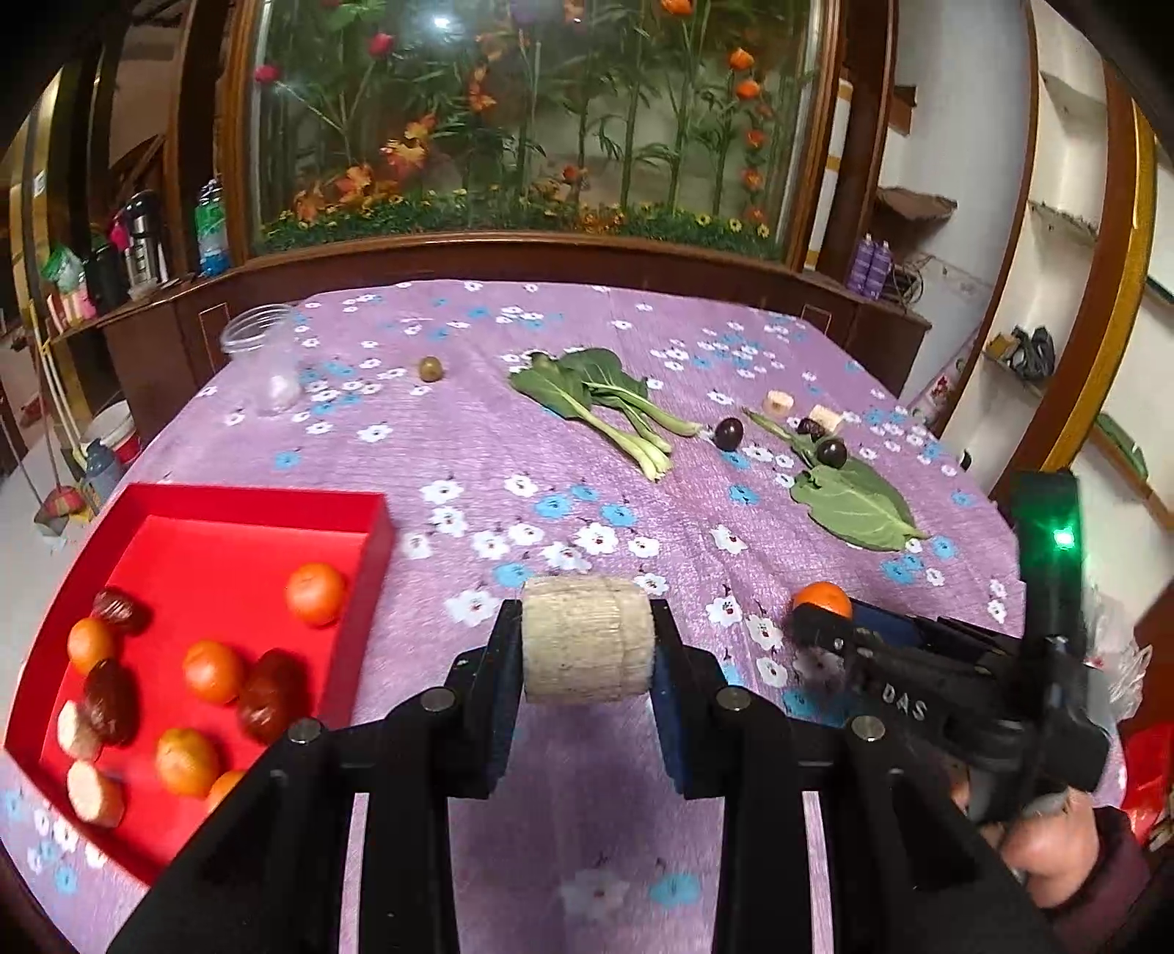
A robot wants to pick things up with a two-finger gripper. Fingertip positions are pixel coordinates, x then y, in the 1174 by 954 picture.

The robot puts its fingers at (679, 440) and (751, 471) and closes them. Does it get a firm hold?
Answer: No

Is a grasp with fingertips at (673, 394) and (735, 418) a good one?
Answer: No

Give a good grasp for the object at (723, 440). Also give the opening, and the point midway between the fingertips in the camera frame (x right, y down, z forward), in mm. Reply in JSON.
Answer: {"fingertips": [[705, 424], [751, 455]], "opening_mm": 49, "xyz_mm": [116, -45, 353]}

